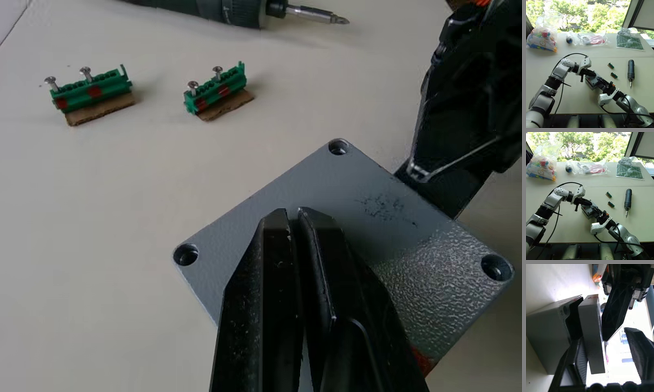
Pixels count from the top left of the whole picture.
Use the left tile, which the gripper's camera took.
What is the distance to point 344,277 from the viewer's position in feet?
0.210

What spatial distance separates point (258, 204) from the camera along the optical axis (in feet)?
0.378

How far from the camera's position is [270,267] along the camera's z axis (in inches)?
2.64

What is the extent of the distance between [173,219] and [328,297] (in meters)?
0.124

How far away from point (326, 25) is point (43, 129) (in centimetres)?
22.9

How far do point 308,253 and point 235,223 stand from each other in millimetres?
40

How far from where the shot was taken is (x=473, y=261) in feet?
0.305

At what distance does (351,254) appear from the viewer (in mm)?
70

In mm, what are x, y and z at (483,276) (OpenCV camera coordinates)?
(64, 24, 91)

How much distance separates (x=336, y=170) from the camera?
0.121 meters

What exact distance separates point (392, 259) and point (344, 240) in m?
0.033

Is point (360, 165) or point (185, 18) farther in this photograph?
point (185, 18)

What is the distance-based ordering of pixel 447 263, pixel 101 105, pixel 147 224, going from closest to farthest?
pixel 447 263
pixel 147 224
pixel 101 105

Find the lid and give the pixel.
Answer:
(391, 237)

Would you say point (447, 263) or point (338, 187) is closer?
point (447, 263)

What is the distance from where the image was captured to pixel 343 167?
0.397ft

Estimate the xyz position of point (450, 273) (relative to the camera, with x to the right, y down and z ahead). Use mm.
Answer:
(55, 23, 92)

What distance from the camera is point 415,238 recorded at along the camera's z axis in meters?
0.100
